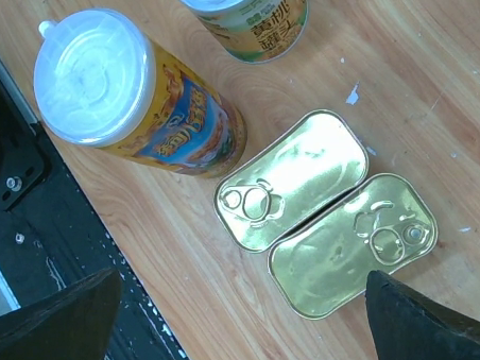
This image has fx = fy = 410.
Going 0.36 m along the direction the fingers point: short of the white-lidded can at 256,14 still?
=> no
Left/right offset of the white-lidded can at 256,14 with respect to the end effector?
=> 0.005 m to the right
